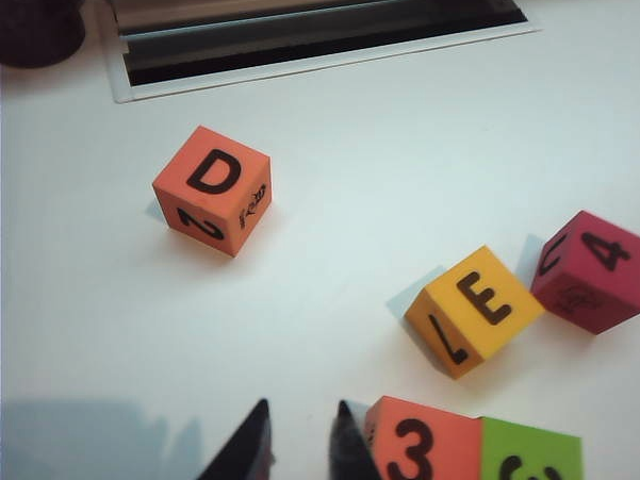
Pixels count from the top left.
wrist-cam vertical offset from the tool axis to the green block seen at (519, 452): 129 mm down
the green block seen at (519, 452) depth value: 233 mm
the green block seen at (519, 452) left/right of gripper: Right
